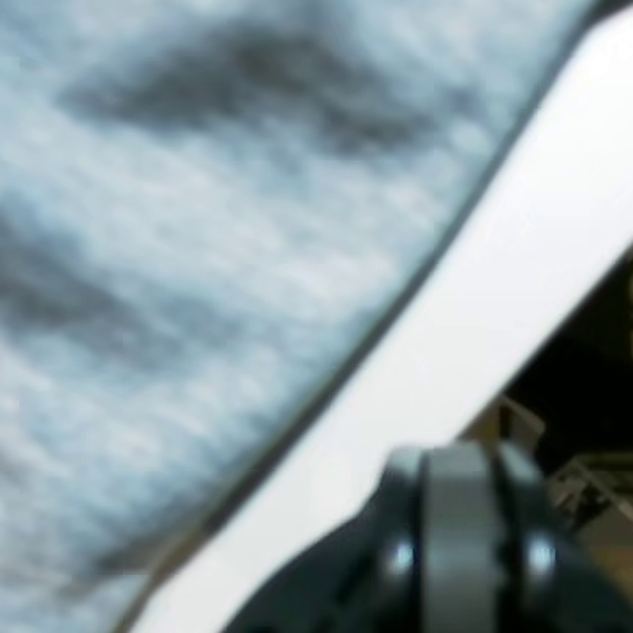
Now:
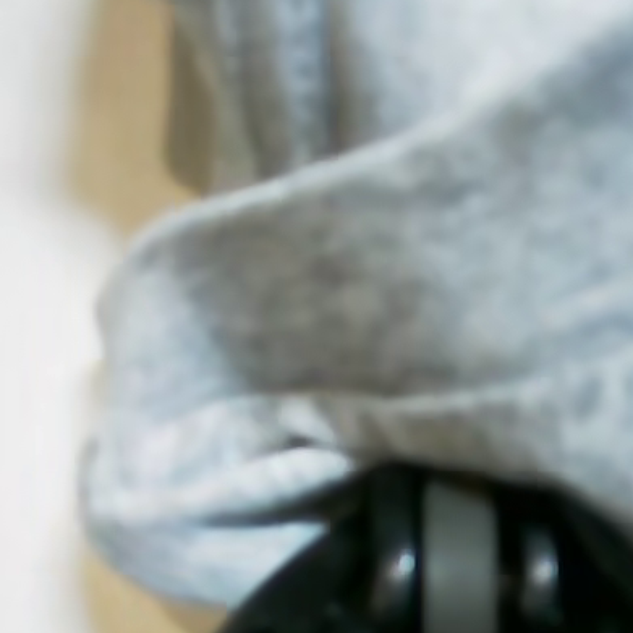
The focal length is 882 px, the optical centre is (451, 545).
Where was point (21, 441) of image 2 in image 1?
out of view
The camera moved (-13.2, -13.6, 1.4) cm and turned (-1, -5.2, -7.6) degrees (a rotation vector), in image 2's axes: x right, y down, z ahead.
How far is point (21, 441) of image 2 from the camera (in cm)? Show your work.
Same point in image 1: out of view, so can't triangulate
Depth ≈ 12.5 cm
